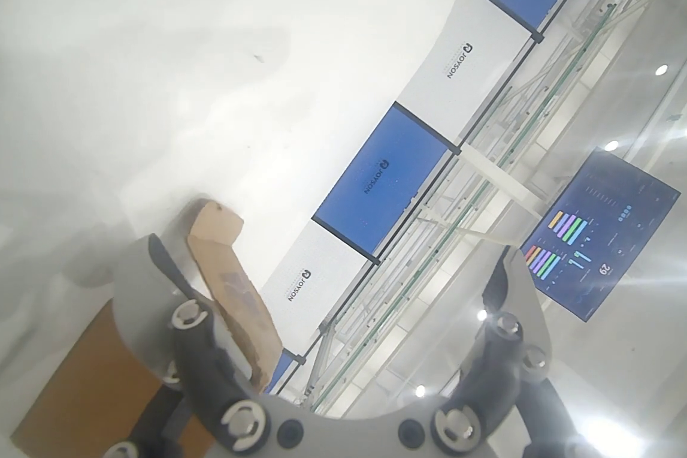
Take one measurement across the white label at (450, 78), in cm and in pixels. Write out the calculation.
True size ≈ 136.2 cm
Edge pixels: (422, 120), (498, 8)
Size in pixels = √((498 - 422)² + (120 - 8)²) = 135 px
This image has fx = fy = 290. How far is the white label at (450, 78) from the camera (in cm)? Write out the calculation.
Depth = focal length · true size / size in pixels = 290 · 136.2 / 135 = 292.6 cm
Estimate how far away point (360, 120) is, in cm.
37.3
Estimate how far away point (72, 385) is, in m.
0.114
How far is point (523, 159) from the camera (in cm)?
421.8
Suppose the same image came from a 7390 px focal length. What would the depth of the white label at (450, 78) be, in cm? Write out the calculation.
Depth = focal length · true size / size in pixels = 7390 · 136.2 / 135 = 7455.7 cm
